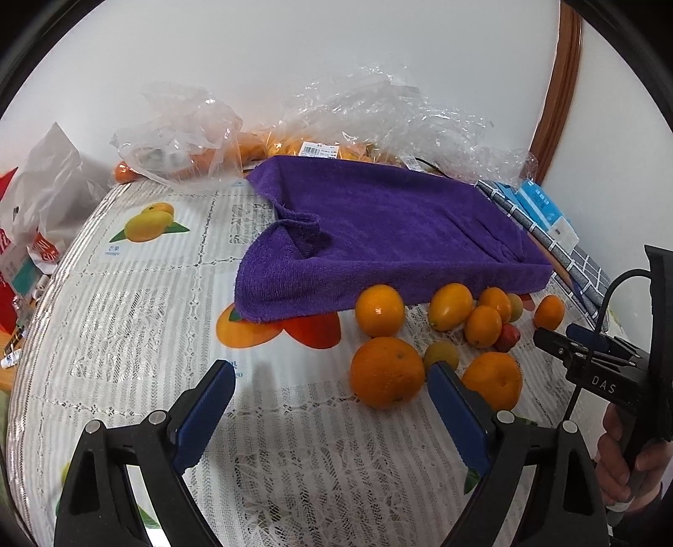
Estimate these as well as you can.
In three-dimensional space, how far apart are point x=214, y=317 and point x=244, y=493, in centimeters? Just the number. 11.2
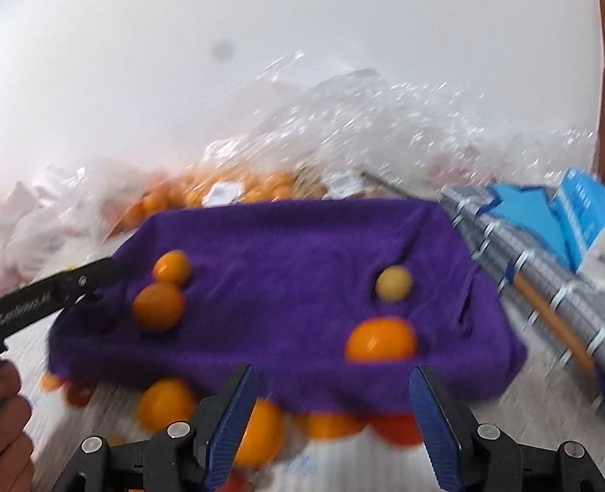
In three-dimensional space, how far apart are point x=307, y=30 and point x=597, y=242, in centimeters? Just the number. 44.4
